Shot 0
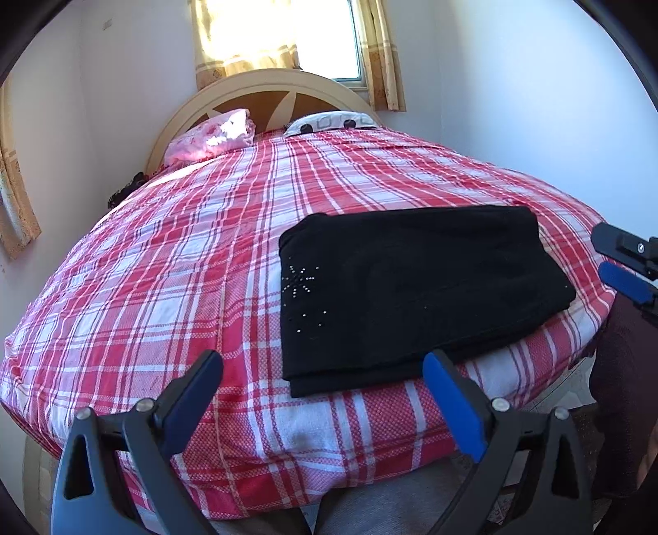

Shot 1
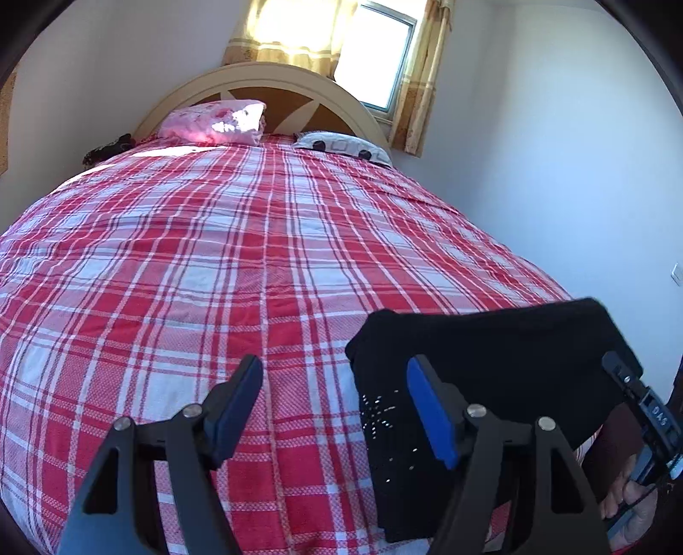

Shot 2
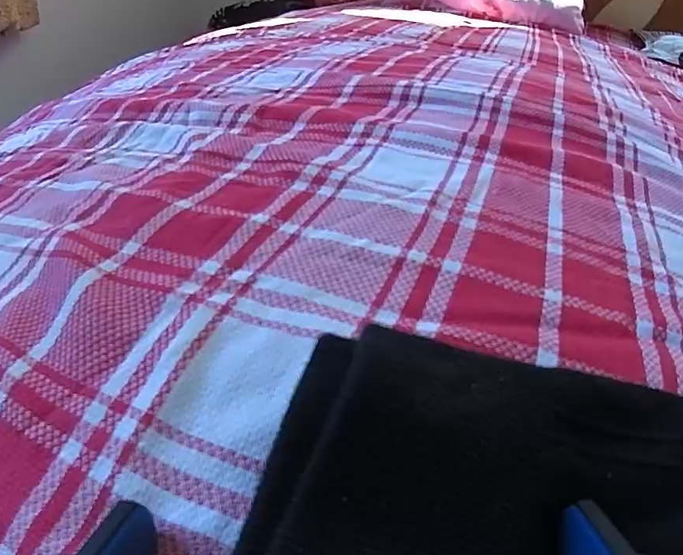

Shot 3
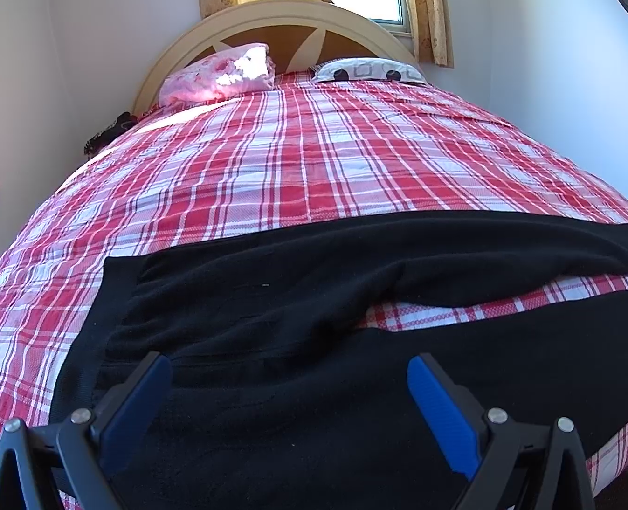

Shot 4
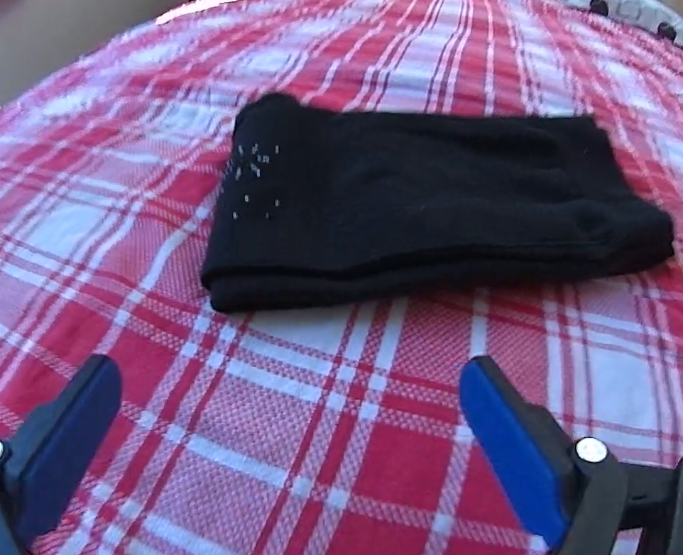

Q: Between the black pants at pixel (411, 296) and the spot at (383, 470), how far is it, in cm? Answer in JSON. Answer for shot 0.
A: {"answer_cm": 14.9}
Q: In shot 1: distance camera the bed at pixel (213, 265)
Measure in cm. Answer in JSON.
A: {"answer_cm": 30.7}
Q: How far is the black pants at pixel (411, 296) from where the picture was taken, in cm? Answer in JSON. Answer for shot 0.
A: {"answer_cm": 19.4}
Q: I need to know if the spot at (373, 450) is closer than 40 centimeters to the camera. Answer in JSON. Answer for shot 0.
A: {"answer": true}
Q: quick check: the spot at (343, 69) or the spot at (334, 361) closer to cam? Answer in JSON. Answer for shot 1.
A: {"answer": "spot at (334, 361)"}
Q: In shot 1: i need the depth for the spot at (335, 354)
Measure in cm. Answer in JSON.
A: {"answer_cm": 22.4}
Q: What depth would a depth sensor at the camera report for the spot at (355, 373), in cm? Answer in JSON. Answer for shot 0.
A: {"answer_cm": 16.9}
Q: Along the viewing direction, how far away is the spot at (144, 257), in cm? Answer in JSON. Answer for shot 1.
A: {"answer_cm": 28.3}
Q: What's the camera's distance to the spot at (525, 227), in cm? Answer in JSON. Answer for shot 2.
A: {"answer_cm": 21.2}
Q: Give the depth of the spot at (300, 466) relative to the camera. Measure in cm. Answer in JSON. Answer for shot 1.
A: {"answer_cm": 15.2}
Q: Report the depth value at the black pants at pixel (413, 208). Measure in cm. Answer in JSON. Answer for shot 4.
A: {"answer_cm": 22.7}
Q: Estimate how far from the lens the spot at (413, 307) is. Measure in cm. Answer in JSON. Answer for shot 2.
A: {"answer_cm": 16.1}
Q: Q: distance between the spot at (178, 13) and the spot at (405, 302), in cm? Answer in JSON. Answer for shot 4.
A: {"answer_cm": 81.7}
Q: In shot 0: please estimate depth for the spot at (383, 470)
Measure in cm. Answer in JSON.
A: {"answer_cm": 16.0}
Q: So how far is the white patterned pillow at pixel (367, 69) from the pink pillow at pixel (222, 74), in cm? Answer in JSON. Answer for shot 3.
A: {"answer_cm": 70.0}
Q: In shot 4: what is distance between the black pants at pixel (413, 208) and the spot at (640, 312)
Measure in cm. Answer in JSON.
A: {"answer_cm": 15.6}
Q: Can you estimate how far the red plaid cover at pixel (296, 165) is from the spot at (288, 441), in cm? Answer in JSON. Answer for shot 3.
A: {"answer_cm": 39.7}
